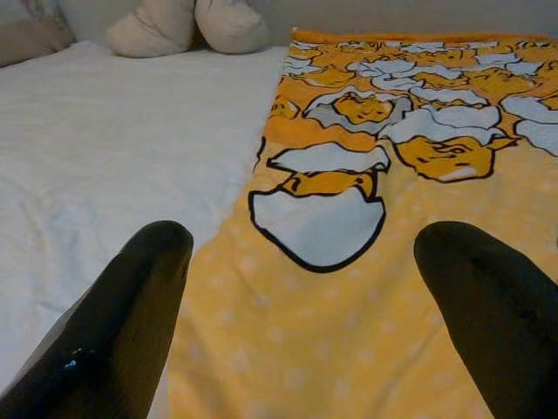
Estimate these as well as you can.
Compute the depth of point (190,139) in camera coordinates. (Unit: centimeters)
Somewhere near 51.6 centimeters.
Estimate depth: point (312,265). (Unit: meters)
The camera is 0.254 meters from point (312,265).
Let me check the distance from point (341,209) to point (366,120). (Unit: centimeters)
I'd say 25.5 centimeters.
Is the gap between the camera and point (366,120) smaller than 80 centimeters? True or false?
true
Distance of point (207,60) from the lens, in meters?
Roughly 0.906 meters.
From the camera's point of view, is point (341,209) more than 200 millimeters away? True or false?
true
